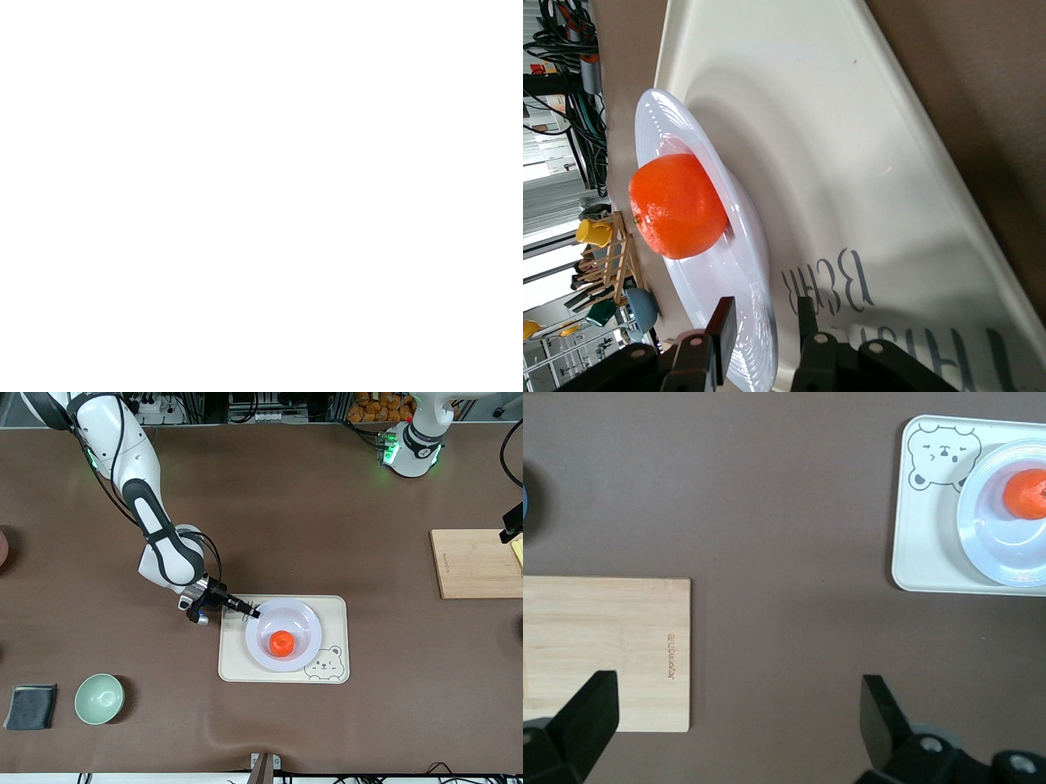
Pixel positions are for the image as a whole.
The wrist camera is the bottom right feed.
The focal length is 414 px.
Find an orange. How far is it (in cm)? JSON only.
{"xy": [1032, 492], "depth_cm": 57.6}
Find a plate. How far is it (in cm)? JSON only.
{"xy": [988, 530], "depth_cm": 63.7}
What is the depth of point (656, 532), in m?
0.616
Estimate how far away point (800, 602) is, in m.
0.635
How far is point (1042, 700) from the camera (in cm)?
66.5
